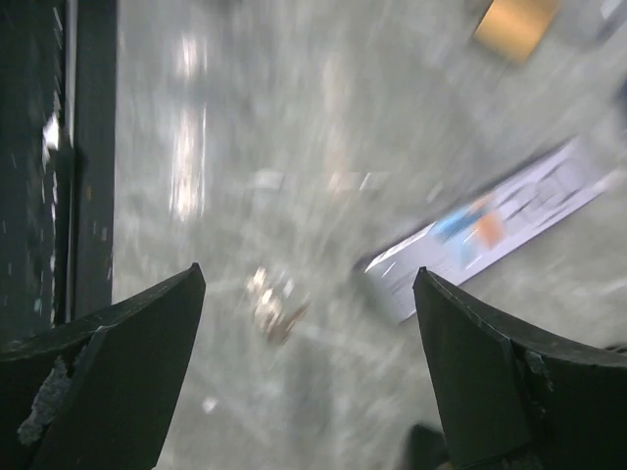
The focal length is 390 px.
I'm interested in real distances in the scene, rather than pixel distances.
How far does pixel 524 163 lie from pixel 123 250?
33.8cm

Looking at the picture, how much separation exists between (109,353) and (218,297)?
21.6cm

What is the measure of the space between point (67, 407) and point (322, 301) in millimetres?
240

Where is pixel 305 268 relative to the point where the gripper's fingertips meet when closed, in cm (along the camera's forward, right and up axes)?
(15.7, -0.7, -1.0)

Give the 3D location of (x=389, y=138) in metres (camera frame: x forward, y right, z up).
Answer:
(0.320, 0.057, 0.079)

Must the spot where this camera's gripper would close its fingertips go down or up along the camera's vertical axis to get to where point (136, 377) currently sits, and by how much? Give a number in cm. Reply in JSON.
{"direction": "down", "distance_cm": 1.9}

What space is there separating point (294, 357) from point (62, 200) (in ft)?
0.71

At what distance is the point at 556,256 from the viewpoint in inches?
12.96

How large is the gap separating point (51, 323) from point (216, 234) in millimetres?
137

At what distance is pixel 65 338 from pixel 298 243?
0.751 ft

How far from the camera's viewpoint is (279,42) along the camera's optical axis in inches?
12.43

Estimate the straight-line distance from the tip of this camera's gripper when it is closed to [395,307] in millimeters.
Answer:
139

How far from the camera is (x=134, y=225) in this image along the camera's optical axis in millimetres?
296

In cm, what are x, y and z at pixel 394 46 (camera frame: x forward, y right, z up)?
(32.5, 6.3, 15.8)

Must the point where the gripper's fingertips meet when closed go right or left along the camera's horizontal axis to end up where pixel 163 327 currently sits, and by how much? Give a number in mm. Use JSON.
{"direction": "left", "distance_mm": 41}

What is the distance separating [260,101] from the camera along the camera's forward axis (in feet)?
1.02

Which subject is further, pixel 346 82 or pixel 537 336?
pixel 346 82

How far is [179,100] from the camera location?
305mm

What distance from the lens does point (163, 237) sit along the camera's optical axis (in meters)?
0.30

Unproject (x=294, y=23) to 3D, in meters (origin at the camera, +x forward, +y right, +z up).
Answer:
(0.318, -0.022, 0.174)

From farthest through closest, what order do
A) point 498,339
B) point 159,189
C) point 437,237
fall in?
point 159,189, point 437,237, point 498,339

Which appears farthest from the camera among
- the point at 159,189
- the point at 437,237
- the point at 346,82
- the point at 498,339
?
the point at 346,82

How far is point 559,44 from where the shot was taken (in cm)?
34.1

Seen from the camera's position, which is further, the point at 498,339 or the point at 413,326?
the point at 413,326

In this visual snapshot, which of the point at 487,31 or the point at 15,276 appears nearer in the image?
the point at 15,276

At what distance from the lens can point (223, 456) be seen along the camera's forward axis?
292mm

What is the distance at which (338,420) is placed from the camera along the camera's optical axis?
0.30m
